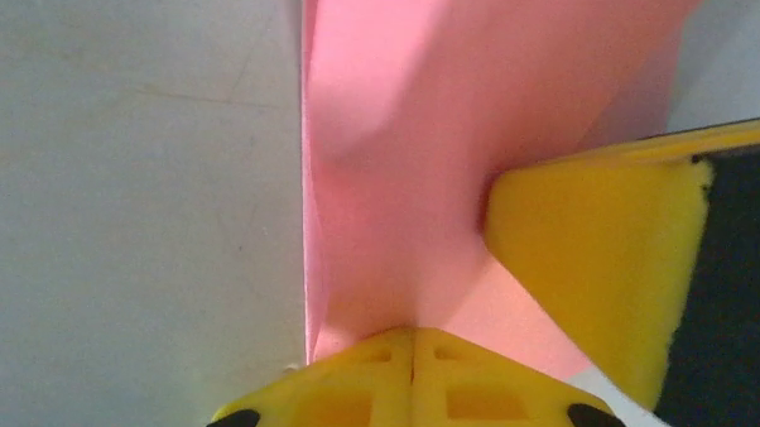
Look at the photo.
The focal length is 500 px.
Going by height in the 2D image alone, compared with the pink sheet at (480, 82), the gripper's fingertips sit lower.
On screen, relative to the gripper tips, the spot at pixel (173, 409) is lower.
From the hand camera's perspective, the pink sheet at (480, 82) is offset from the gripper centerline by 4.8 cm up.
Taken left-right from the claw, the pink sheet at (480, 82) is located 1.1 cm right.
